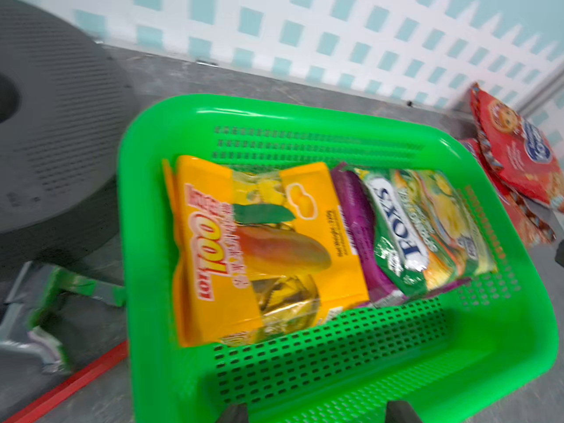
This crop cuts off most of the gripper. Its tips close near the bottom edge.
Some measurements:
Input: How do I get my jaws over to the dark perforated disc at 11,100? Need all three directions. Answer in inches.
Output: Left: 9.1 in / up: 3.3 in / forward: 7.4 in
